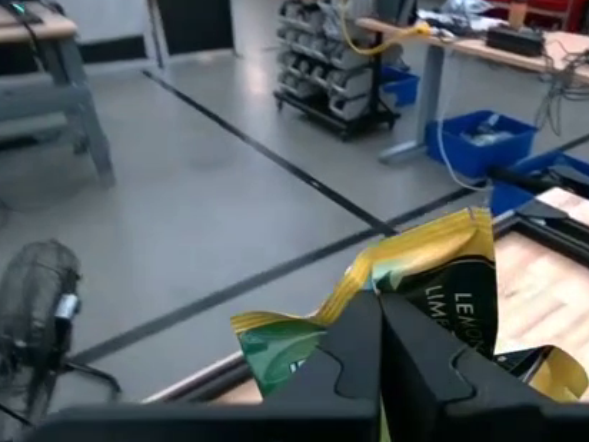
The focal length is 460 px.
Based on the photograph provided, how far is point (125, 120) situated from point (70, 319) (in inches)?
107.77

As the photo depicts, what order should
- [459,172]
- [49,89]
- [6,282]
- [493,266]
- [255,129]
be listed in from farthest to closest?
[255,129] → [459,172] → [49,89] → [6,282] → [493,266]

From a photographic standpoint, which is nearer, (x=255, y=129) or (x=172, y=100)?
(x=255, y=129)

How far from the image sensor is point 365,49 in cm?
267.4

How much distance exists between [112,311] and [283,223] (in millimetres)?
886

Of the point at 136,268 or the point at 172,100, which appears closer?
the point at 136,268

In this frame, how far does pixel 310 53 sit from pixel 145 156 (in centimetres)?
129.4

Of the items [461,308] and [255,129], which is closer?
[461,308]

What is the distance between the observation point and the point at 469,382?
0.061m

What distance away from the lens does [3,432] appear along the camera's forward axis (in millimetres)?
1035

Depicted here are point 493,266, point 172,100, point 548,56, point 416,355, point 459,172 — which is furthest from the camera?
point 172,100

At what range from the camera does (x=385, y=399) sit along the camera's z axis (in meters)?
0.087

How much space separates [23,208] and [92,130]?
0.532 meters

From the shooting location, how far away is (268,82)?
4.387 m

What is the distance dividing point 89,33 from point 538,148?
12.910ft

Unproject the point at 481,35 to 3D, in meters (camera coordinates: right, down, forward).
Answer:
(0.911, -0.906, 2.196)

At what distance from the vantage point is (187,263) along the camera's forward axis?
2102mm

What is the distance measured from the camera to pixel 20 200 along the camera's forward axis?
259.9cm

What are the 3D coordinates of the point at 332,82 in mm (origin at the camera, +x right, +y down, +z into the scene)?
(259, -916, 3078)

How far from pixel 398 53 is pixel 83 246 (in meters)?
2.368

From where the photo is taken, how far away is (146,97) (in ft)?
13.360

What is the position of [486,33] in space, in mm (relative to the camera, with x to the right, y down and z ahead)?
(913, -888, 2133)

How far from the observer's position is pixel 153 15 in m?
4.554
